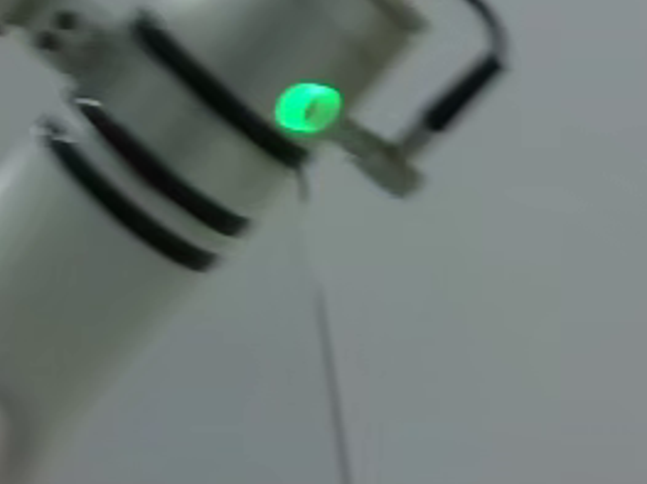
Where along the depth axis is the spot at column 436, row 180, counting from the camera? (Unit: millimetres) 840 mm
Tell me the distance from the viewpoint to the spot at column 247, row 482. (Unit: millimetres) 807 mm
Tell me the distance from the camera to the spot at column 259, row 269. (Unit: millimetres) 821 mm
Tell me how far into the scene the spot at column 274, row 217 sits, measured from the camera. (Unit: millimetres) 826 mm
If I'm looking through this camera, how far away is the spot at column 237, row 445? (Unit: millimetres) 809 mm
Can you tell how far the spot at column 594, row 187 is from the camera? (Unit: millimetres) 849 mm
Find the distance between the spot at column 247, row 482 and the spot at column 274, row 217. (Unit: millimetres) 147 mm
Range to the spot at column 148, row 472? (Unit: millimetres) 801 mm
